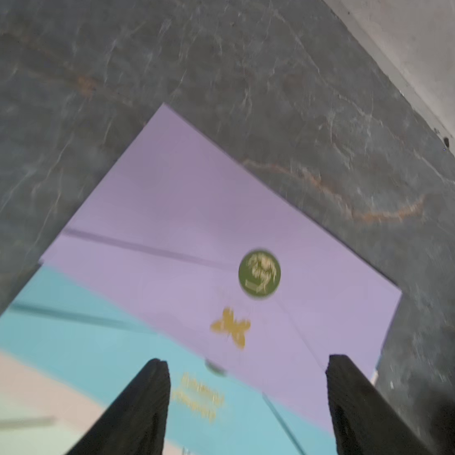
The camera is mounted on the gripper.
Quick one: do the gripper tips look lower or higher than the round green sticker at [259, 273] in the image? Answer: The gripper tips are lower in the image.
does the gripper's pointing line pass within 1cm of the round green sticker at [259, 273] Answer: no
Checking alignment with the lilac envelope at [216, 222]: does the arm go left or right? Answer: To center on the lilac envelope at [216, 222], the arm must translate left.
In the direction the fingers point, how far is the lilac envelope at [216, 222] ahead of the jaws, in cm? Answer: Looking down the gripper's axis, the fingertips are behind the lilac envelope at [216, 222] by 10.1cm.
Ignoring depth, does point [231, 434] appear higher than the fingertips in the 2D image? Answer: No.
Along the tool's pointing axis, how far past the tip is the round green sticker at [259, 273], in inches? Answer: The axial distance from the jaws to the round green sticker at [259, 273] is 3.6in.
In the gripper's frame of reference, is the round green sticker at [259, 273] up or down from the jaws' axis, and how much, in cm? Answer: For the arm to point straight at the round green sticker at [259, 273], its up/down shift in gripper coordinates is 2.9cm down.
